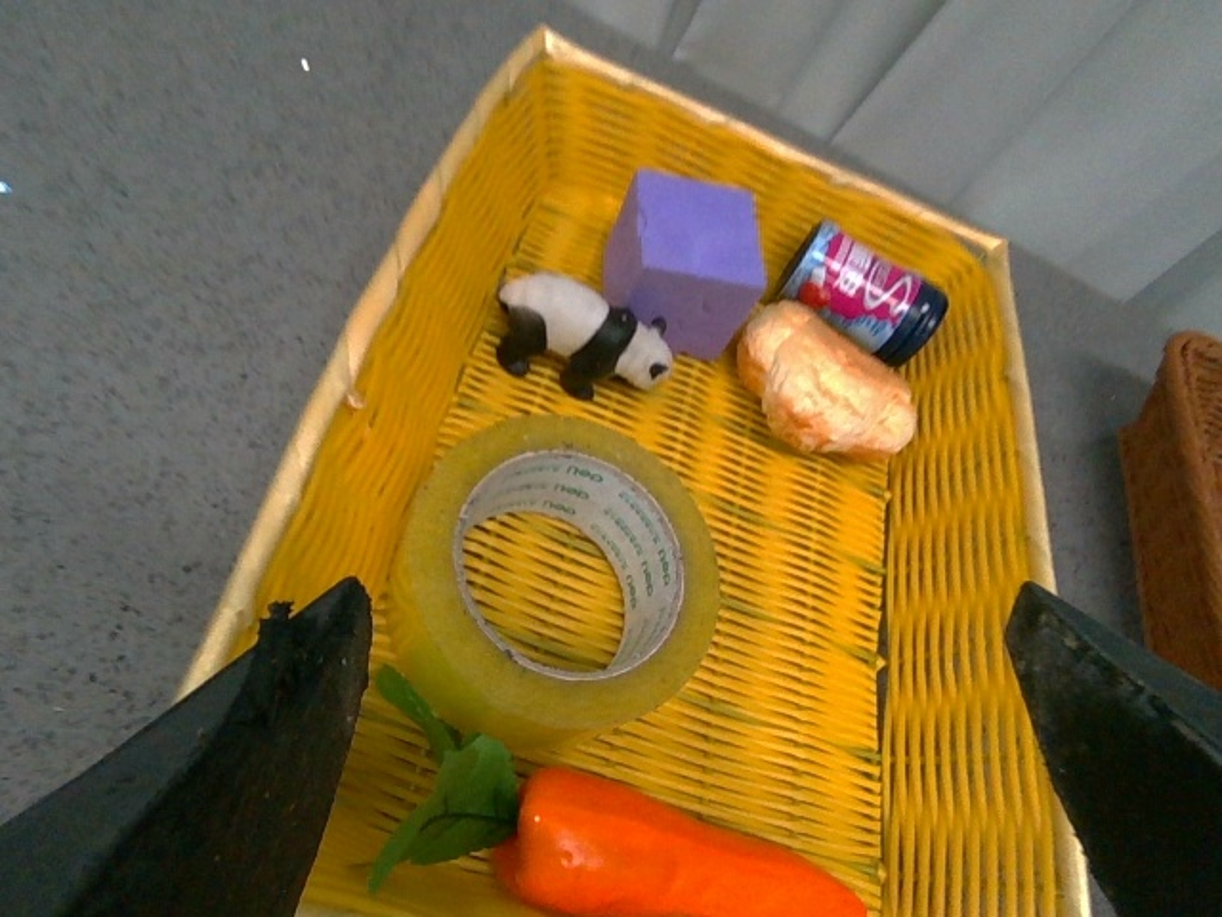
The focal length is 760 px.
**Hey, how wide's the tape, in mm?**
114

